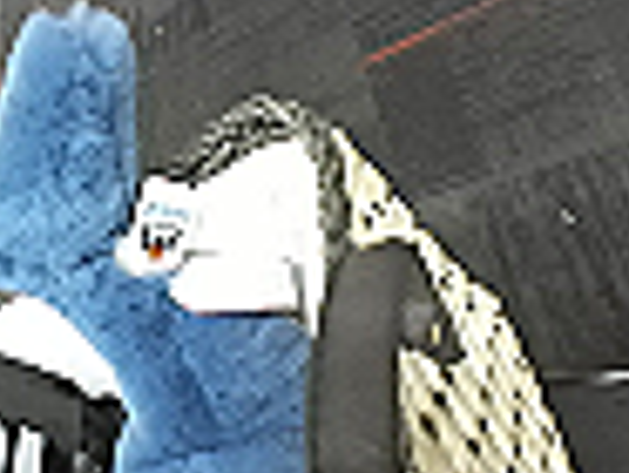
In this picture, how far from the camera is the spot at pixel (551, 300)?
71.1 cm
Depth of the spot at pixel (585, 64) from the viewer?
73.1 cm
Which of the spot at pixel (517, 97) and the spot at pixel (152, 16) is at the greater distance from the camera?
the spot at pixel (152, 16)
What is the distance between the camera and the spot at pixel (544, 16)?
75.9 cm
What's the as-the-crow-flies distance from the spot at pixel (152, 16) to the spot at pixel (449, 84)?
58.4 cm
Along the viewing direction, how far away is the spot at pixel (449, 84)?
79.9 cm
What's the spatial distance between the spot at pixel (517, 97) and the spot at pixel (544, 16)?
10.2 cm
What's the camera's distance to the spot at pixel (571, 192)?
71.8 cm
